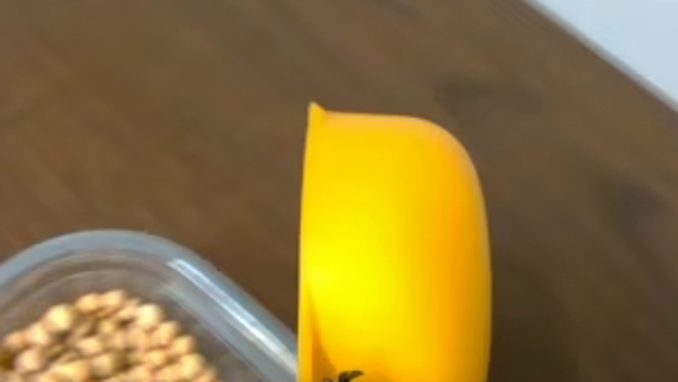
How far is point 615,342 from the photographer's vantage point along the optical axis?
31.3 cm

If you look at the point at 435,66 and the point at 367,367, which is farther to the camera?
the point at 435,66

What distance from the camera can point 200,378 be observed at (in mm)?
209

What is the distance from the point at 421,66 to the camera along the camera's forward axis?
0.369 metres

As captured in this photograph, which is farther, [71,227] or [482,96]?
[482,96]

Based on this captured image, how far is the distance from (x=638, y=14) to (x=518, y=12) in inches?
2.36

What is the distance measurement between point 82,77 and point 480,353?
9.58 inches

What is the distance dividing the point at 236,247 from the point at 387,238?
0.176 meters

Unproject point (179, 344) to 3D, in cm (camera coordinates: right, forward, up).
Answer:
(-4.6, 20.9, -4.5)

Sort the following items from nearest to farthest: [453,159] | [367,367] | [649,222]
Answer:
1. [367,367]
2. [453,159]
3. [649,222]

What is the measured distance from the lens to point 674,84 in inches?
15.58

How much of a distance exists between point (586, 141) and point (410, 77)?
93 millimetres

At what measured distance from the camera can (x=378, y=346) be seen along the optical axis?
0.116 m

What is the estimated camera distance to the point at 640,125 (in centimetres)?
38.8

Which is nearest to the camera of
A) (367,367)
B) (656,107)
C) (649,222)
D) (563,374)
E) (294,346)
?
(367,367)

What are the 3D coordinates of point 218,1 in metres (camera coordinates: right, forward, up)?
(-0.060, 0.357, 0.093)

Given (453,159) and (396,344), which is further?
(453,159)

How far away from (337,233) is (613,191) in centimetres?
27.3

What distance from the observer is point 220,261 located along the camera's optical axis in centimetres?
28.4

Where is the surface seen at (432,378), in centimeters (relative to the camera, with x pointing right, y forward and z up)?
(1.5, 11.9, -3.0)

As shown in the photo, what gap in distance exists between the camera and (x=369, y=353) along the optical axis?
11.6cm

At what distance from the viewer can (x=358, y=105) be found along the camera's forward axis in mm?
344

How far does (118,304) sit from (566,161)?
23.5 cm
